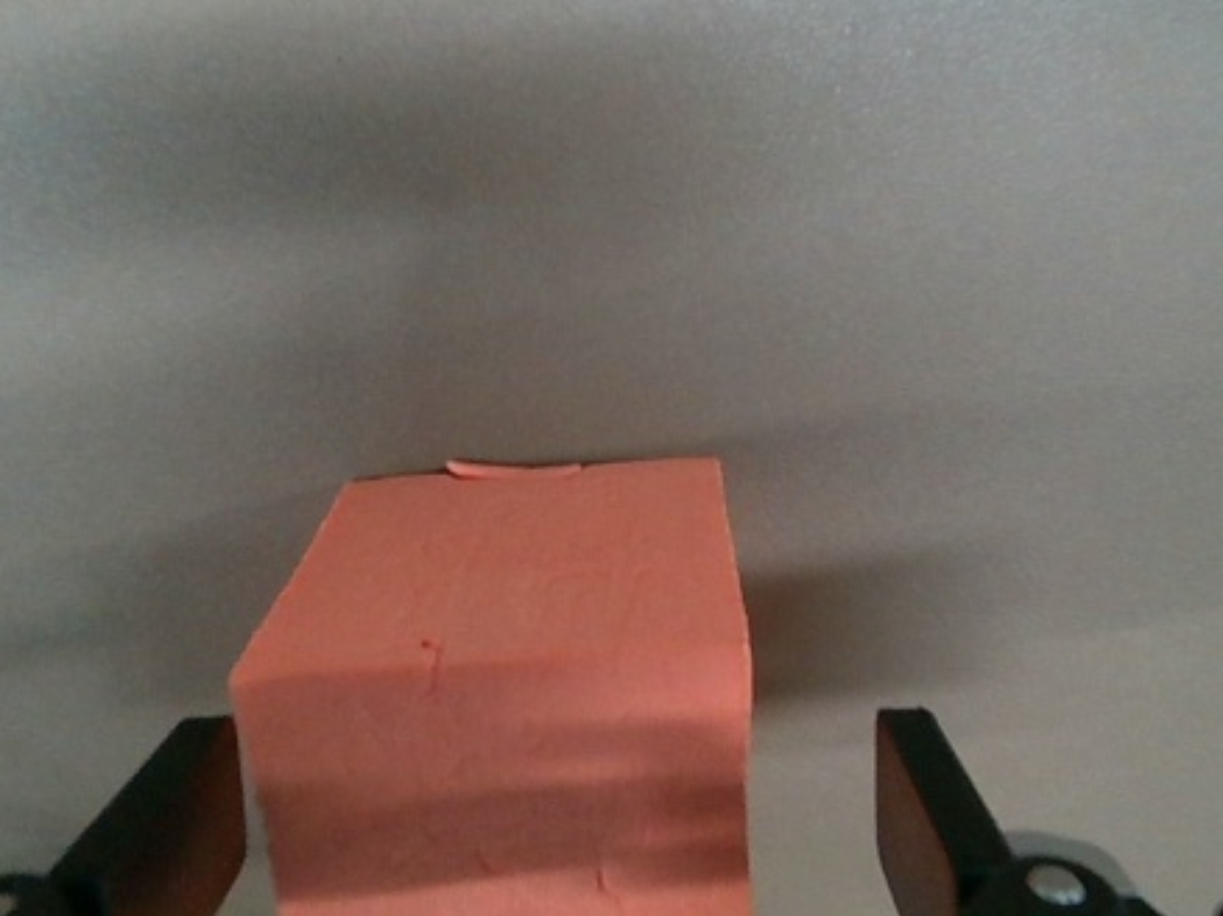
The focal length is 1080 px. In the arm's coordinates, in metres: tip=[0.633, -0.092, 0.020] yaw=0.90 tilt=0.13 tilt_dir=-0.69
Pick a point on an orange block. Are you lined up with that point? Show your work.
Orange block: at (492, 688)
Where the gripper would land: (561, 735)
Offset right in the picture: about -0.005 m
Offset up in the picture: about 0.029 m
Picture right, in the arm's axes = (cos(yaw), sin(yaw)) = (cos(0.90), sin(0.90)) = (0.622, 0.783)
Picture up, in the arm's axes = (-sin(yaw), cos(yaw)) = (-0.783, 0.622)
Move = offset right * picture right + offset up * picture up = -0.005 * (0.622, 0.783) + 0.029 * (-0.783, 0.622) = (-0.026, 0.014) m
Target = tip + move = (0.633, -0.092) + (-0.026, 0.014) = (0.607, -0.078) m
Length of the move = sqrt((-0.026)^2 + 0.014^2) = 0.030 m
Lined up (within 0.02 m)? 0.030 >= 0.02, so no
